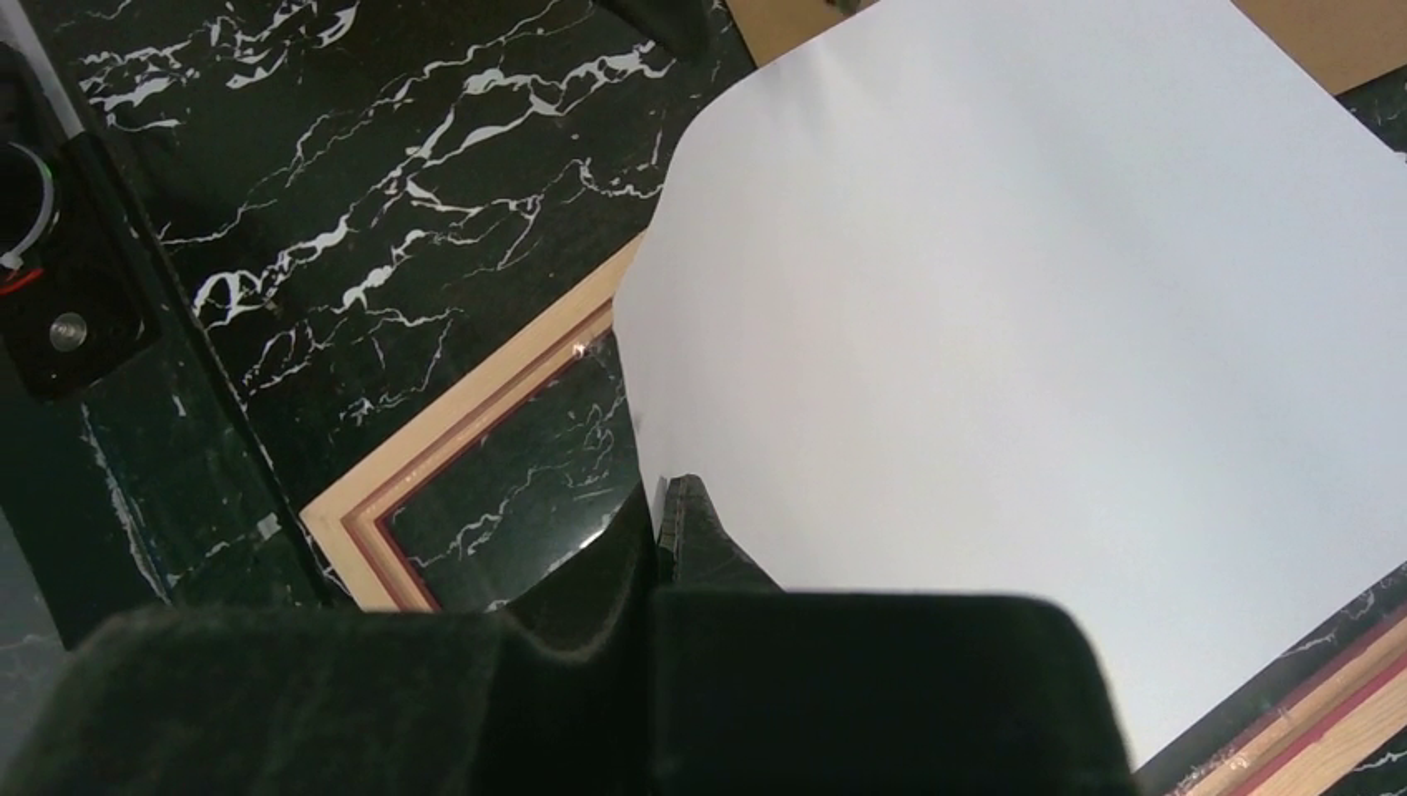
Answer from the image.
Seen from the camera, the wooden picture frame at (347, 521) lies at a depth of 316 millimetres.
